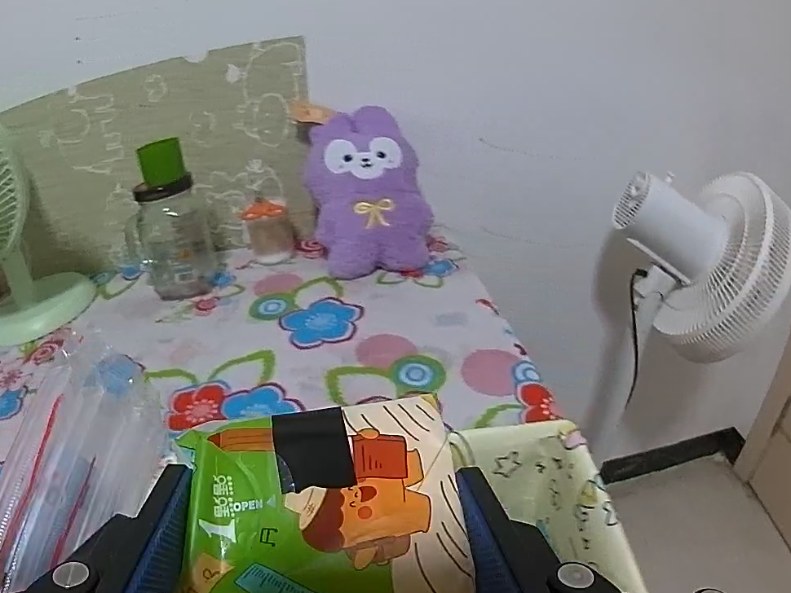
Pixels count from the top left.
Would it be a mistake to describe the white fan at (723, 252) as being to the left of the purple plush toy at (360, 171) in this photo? yes
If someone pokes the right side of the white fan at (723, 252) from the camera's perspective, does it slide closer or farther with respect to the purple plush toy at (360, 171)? closer
